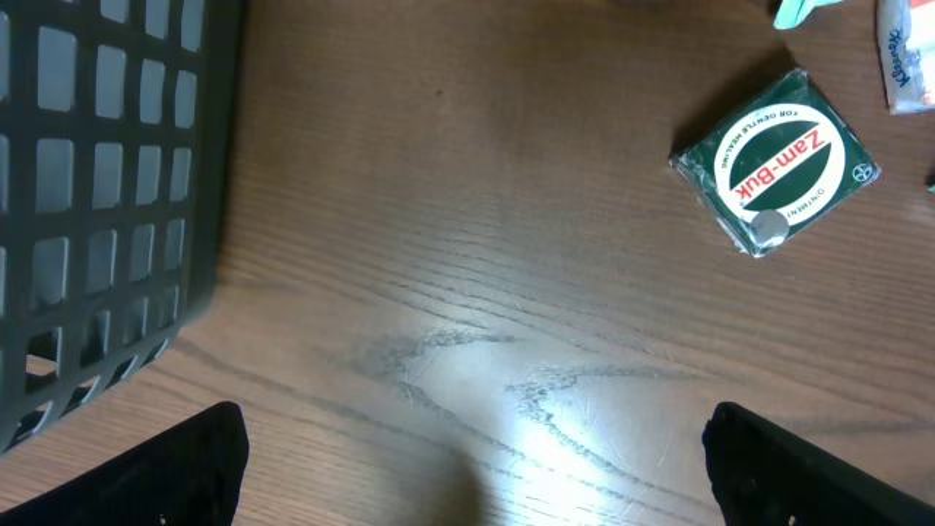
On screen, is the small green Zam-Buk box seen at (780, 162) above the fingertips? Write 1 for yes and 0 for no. 1
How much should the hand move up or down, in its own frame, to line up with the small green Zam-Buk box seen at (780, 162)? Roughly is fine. up 19 mm
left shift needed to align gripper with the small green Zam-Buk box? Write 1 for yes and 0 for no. 0
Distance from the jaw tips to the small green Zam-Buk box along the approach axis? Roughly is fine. 143 mm
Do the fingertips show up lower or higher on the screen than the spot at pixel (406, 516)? higher
